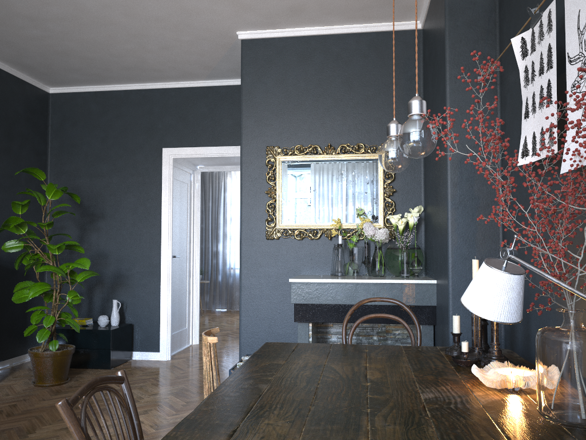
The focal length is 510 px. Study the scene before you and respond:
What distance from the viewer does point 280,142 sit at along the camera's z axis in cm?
420

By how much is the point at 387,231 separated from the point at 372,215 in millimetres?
215

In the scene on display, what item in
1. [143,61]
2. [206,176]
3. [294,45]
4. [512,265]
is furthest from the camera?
[206,176]

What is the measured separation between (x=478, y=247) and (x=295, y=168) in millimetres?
1744

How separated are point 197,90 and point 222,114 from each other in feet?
1.28

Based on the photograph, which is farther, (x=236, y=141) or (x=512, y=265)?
(x=236, y=141)

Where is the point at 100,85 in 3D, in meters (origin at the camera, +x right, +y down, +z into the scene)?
(-2.15, -1.59, 5.65)

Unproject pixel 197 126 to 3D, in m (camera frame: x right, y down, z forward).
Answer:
(-1.03, -1.10, 5.50)

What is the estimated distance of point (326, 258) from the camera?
13.5ft

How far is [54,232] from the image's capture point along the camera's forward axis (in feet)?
18.6

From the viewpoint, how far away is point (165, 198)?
18.0 feet

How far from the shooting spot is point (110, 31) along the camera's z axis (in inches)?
168

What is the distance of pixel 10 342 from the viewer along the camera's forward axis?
509cm

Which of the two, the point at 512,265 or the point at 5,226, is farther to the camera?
the point at 5,226

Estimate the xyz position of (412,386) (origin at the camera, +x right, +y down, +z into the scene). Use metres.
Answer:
(0.39, 0.51, 1.65)

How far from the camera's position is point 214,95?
5.49m

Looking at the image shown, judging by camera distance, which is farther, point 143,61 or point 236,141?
point 236,141

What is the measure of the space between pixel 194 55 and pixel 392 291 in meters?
2.93

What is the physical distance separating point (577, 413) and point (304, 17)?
3.53 meters

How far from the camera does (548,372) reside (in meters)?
1.28

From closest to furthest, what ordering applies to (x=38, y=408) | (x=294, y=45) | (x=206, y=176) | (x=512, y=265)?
1. (x=512, y=265)
2. (x=38, y=408)
3. (x=294, y=45)
4. (x=206, y=176)

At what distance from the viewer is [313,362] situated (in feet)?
6.58

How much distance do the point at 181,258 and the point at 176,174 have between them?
0.99m
